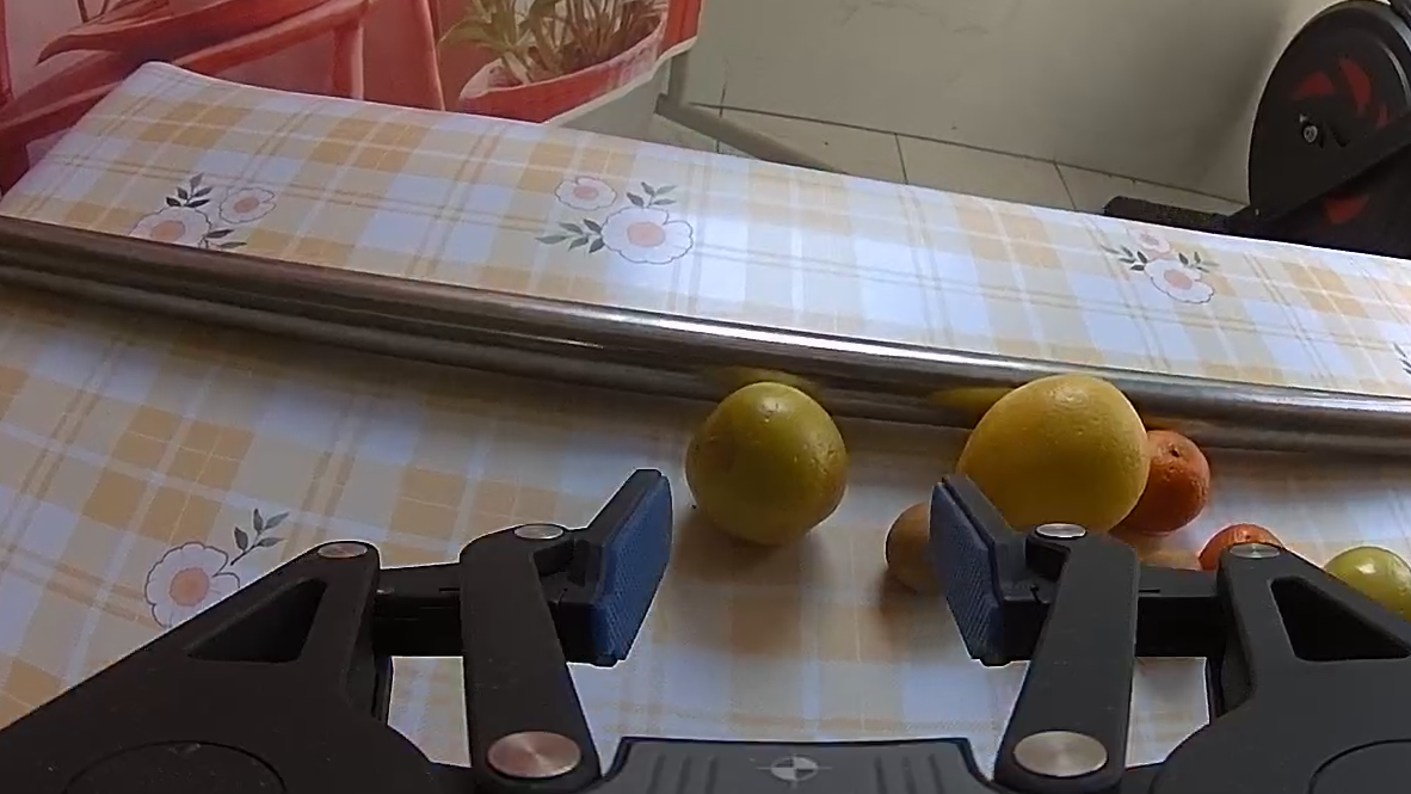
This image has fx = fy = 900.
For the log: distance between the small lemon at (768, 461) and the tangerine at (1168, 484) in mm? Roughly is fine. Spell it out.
one hundred forty-three millimetres
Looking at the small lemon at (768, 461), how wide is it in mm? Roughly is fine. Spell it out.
forty-seven millimetres
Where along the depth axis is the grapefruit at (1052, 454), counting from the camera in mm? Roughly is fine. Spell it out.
two hundred sixty-one millimetres
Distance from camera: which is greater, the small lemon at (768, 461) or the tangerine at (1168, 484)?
the tangerine
